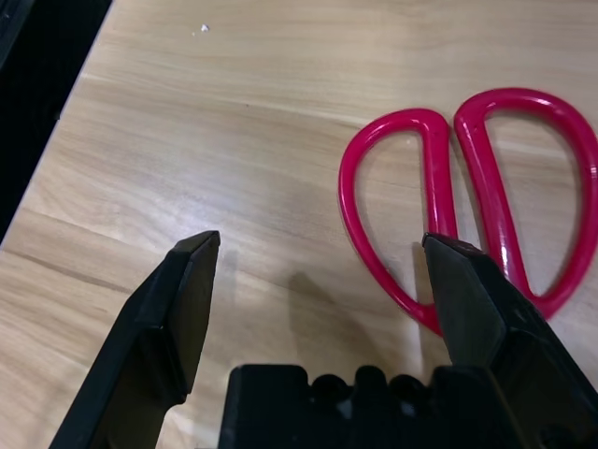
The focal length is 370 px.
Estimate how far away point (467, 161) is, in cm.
13.3
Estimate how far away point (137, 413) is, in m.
0.073
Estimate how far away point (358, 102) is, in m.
0.156
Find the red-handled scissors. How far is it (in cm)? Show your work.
Pixel: (426, 122)
Opposite edges: (513, 88), (569, 296)
Apparent span = sqrt((569 - 513)^2 + (296 - 88)^2) = 215 px
Actual span: about 7.6 cm
Depth = focal length * actual span / apparent span = 370 * 7.6 / 215 = 13.1 cm
